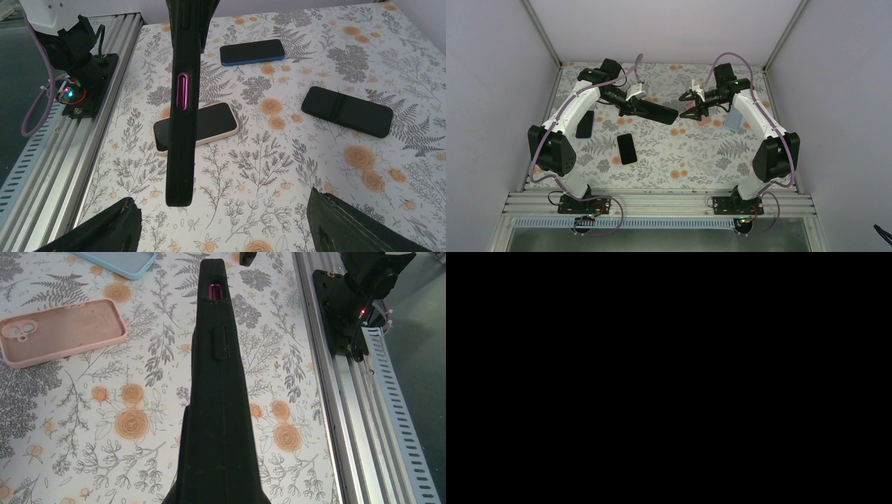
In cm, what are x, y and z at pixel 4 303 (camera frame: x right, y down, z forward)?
(-29.8, -10.1, 37.2)

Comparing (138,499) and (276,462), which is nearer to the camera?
(138,499)

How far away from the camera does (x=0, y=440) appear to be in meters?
0.290

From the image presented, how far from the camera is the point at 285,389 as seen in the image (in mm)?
423

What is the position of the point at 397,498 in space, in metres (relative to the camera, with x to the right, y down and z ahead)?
(0.230, 0.159, 0.376)

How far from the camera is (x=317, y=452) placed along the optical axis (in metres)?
0.385

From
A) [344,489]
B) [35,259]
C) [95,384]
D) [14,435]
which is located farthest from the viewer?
[35,259]

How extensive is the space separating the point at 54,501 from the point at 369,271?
489 mm

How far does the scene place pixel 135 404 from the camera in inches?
13.82

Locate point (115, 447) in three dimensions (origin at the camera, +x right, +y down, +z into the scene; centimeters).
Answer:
(-12.4, 8.1, 31.8)

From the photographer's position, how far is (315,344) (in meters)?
0.486

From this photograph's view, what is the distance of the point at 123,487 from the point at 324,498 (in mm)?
243

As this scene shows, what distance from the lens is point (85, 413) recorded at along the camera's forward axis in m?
0.328

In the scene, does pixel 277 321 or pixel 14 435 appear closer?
pixel 14 435

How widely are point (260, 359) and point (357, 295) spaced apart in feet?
0.627

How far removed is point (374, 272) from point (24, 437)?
19.62 inches

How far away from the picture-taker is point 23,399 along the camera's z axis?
0.318 meters

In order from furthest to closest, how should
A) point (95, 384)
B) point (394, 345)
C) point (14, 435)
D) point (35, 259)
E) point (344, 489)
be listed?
1. point (394, 345)
2. point (35, 259)
3. point (344, 489)
4. point (95, 384)
5. point (14, 435)

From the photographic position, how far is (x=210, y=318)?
0.091 metres

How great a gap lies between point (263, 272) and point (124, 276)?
0.256 meters

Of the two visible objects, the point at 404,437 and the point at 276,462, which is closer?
the point at 276,462

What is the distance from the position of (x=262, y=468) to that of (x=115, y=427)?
0.186 meters

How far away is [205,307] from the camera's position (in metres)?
0.096
